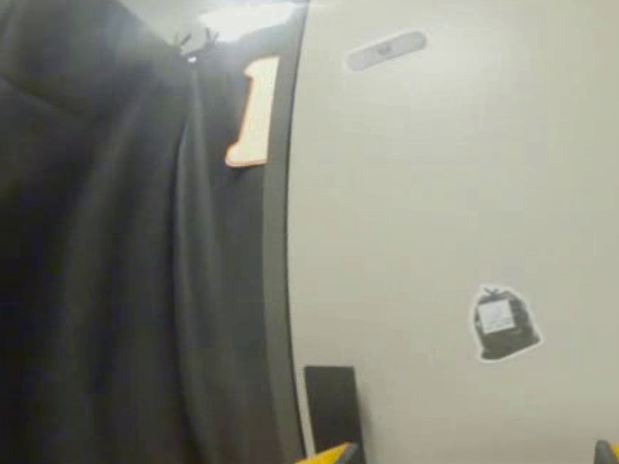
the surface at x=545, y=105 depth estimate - 25.2 cm
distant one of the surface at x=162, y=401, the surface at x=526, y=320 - the surface at x=162, y=401
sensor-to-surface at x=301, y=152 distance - 30.2 cm
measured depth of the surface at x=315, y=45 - 31.4 cm
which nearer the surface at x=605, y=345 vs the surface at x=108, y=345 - the surface at x=605, y=345
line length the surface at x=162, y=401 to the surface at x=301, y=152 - 79.5 cm
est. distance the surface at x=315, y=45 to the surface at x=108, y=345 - 76.2 cm
